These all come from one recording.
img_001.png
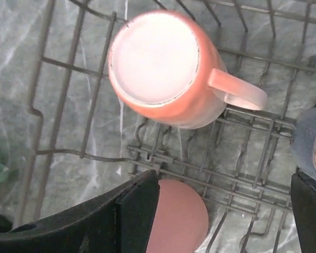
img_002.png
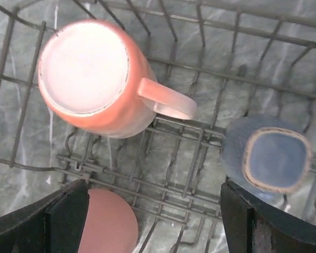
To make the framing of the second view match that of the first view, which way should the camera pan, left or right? left
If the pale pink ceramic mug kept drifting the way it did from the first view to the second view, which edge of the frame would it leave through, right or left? left
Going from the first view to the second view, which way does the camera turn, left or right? right
